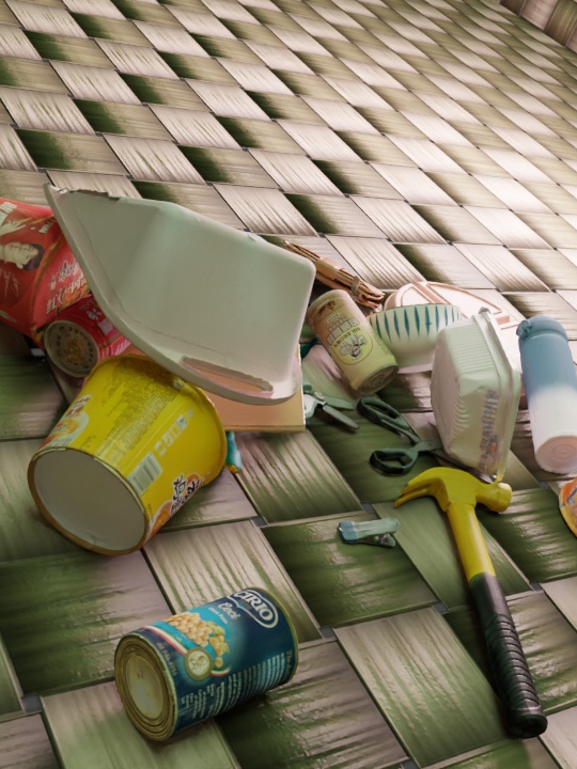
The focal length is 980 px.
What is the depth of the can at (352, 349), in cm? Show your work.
Opposite edges: (319, 295), (383, 387)
Physical size across the view ≈ 12.6 cm
Size in pixels = √((383 − 319)² + (387 − 295)²) = 112 px
Distance = focal length × physical size ÷ size in pixels = 980 × 12.6 ÷ 112 = 110.2 cm
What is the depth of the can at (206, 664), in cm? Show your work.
Opposite edges: (119, 697), (293, 628)
Physical size across the view ≈ 13.1 cm
Size in pixels = √((293 − 119)² + (697 − 628)²) = 187 px
Distance = focal length × physical size ÷ size in pixels = 980 × 13.1 ÷ 187 = 68.7 cm
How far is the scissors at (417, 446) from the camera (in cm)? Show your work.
Opposite edges: (368, 396), (447, 458)
Physical size across the view ≈ 10.8 cm
Size in pixels = √((447 − 368)² + (458 − 396)²) = 100 px
Distance = focal length × physical size ÷ size in pixels = 980 × 10.8 ÷ 100 = 105.8 cm
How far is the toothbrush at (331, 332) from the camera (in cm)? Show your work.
Opposite edges: (339, 294), (339, 362)
Physical size across the view ≈ 8.1 cm
Size in pixels = 362 − 294 = 68 px
Distance = focal length × physical size ÷ size in pixels = 980 × 8.1 ÷ 68 = 116.7 cm
